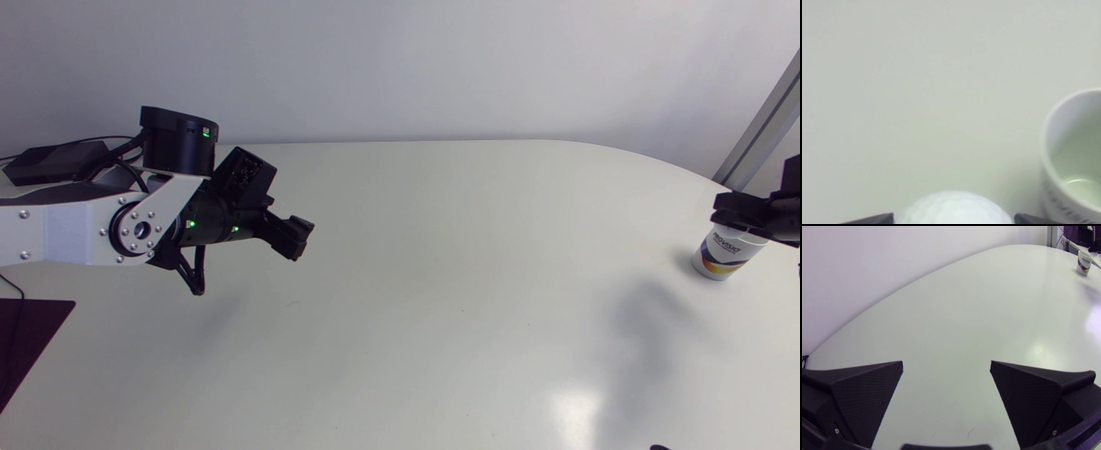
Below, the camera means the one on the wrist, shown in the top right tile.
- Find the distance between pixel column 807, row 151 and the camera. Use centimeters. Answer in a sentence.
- The z-distance from the camera to pixel column 807, row 151 is 31.6 centimeters.
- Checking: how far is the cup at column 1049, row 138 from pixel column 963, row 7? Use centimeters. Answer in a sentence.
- A straight line from the cup at column 1049, row 138 to pixel column 963, row 7 would be 28.4 centimeters long.
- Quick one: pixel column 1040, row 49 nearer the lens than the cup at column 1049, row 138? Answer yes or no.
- No
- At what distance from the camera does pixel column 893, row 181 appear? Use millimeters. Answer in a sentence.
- Pixel column 893, row 181 lies at roughly 284 millimeters from the camera.
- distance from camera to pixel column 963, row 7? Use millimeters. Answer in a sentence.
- The z-distance from the camera to pixel column 963, row 7 is 426 millimeters.
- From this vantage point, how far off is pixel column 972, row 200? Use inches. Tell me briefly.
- Pixel column 972, row 200 is at a depth of 4.8 inches.
